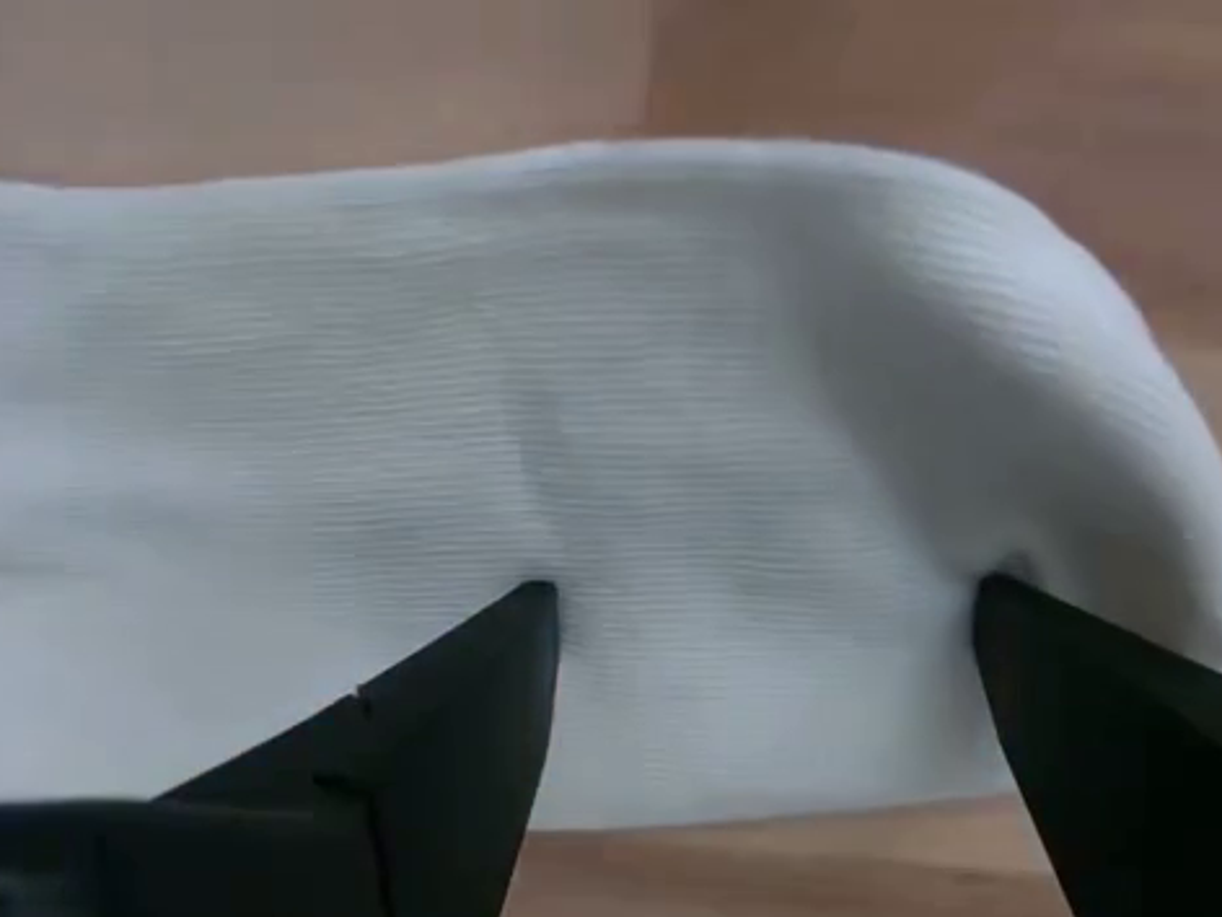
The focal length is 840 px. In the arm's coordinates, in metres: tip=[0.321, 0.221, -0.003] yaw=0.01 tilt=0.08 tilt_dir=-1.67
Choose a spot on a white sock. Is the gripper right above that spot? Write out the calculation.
White sock: pixel (633, 444)
Spot straight below the gripper: (780, 599)
Error right in the picture ≈ -0.019 m
Error up in the picture ≈ 0.022 m
Picture right, in the arm's axes = (cos(yaw), sin(yaw)) = (cos(0.01), sin(0.01)) = (1.000, 0.010)
Picture up, in the arm's axes = (-sin(yaw), cos(yaw)) = (-0.010, 1.000)
Move = error right * picture right + error up * picture up = -0.019 * (1.000, 0.010) + 0.022 * (-0.010, 1.000) = (-0.019, 0.022) m
Goal = tip + move = (0.321, 0.221) + (-0.019, 0.022) = (0.302, 0.243) m
Length of the move = sqrt((-0.019)^2 + 0.022^2) = 0.029 m
Lined up (within 0.02 m)? 0.029 >= 0.02, so no
